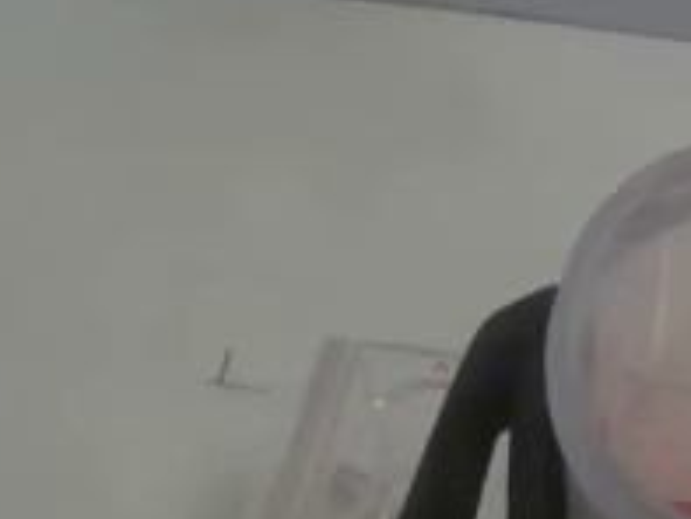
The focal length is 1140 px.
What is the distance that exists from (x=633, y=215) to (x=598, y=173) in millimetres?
267

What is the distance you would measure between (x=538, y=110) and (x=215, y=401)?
141 millimetres

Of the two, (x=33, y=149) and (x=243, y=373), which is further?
(x=33, y=149)

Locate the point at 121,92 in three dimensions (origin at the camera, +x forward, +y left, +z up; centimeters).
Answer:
(41.1, 7.0, 5.4)

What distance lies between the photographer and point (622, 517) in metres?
0.087

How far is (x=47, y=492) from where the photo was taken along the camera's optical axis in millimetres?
322

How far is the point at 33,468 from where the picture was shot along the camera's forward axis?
1.073ft

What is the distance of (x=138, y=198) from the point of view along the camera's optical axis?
1.251ft

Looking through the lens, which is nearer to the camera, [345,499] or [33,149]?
[345,499]

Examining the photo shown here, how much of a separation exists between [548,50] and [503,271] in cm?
9.3

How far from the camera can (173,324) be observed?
1.144ft

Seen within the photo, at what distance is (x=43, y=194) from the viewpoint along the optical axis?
0.388 m

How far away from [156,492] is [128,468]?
0.012m

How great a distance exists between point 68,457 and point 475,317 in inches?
4.59

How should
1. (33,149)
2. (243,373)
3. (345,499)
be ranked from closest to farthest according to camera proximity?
(345,499)
(243,373)
(33,149)

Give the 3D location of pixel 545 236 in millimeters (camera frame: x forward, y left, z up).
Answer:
(346, -61, 7)

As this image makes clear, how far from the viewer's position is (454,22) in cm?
40.6

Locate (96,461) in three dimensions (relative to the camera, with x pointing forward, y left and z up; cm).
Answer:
(32.4, 6.5, -5.5)

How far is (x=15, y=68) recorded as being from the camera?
42.6 centimetres

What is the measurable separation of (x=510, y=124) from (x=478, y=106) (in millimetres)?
13

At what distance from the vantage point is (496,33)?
1.312 feet

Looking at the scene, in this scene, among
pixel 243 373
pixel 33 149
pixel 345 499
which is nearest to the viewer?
pixel 345 499
